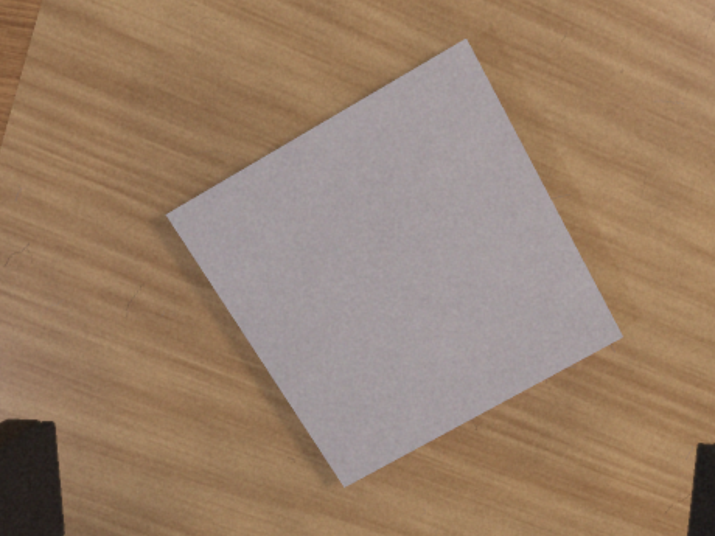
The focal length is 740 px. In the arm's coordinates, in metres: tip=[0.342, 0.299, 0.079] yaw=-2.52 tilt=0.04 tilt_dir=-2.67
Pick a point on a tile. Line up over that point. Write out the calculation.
Tile: at (400, 266)
Where the gripper would land: (400, 297)
Offset right in the image ≈ 0.000 m
Offset up in the image ≈ 0.010 m
Image right, in the arm's axes = (cos(yaw), sin(yaw)) = (cos(-2.52), sin(-2.52)) = (-0.813, -0.582)
Image up, in the arm's axes = (-sin(yaw), cos(yaw)) = (0.582, -0.813)
Move = offset right · image right + offset up · image up = 0.000 · (-0.813, -0.582) + 0.010 · (0.582, -0.813) = (0.006, -0.008) m
Target = tip + move = (0.342, 0.299) + (0.006, -0.008) = (0.348, 0.291) m
Distance to move = √(0.006² + (-0.008)²) = 0.010 m
Lined up before the move (within 0.02 m)? 0.010 < 0.02, so yes
